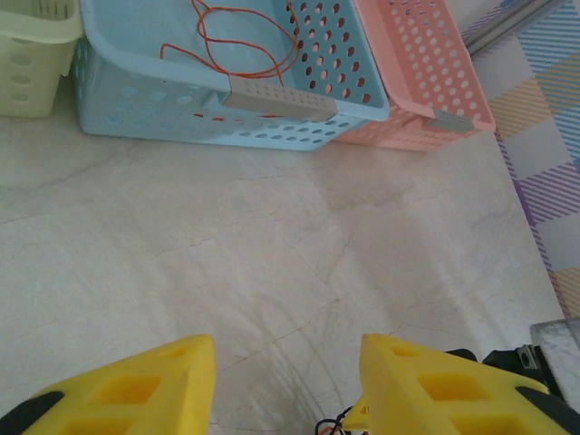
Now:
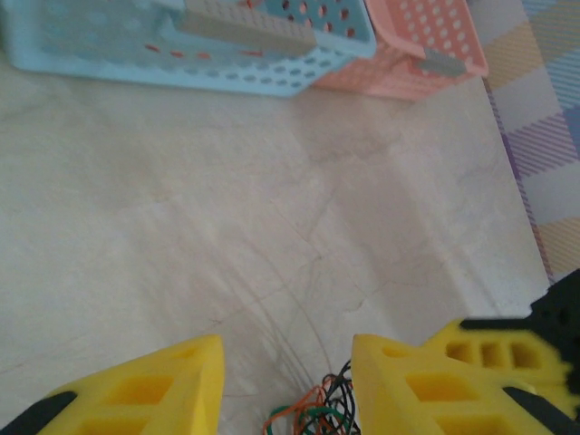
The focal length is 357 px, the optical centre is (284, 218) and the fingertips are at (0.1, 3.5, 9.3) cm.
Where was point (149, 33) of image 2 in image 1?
[197, 105]
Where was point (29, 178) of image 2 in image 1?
[90, 224]
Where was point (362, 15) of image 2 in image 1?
[377, 85]
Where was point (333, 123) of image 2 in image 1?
[350, 174]
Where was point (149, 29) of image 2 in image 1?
[197, 103]
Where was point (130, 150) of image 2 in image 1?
[173, 200]
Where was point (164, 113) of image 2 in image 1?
[202, 167]
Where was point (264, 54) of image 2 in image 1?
[290, 119]
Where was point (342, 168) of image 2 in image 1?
[358, 215]
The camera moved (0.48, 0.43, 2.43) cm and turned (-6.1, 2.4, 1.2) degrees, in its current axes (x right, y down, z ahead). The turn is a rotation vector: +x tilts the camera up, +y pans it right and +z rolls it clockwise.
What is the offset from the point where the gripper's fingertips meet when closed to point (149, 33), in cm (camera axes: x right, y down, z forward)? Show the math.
In image 1: (197, 105)
Lens distortion: small, but the parallax is too slight for a reliable depth
Depth: about 16.9 cm
Right of the camera: about -6.5 cm
Down from the camera: about -8.9 cm
Offset = (right, down, depth) - fingertips = (-6.5, -8.9, 16.9) - (0.1, 3.5, 9.3) = (-6.6, -12.4, 7.6) cm
Between the fingers? no
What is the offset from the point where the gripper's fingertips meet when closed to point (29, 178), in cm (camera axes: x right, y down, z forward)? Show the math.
In image 1: (90, 224)
Lens distortion: small
Without the rotation = (90, 224) rotated by (6.1, -2.4, -1.2) degrees = (69, 190)
Parallax in x = 69 - 29 = 40 px
Pixels from centre = 69 - 284 = -215 px
Depth = (focal length * move right - pixels from centre * move ahead) / parallax = (357 * 0.48 - (-215) * 2.43) / 40 = (171.36 - (-522.45)) / 40 = 693.81 / 40 = 17.3 cm
Right of the camera: about -12.5 cm
Down from the camera: about -2.0 cm
Offset = (right, down, depth) - fingertips = (-12.5, -2.0, 17.3) - (0.1, 3.5, 9.3) = (-12.6, -5.5, 8.0) cm
Between the fingers? no
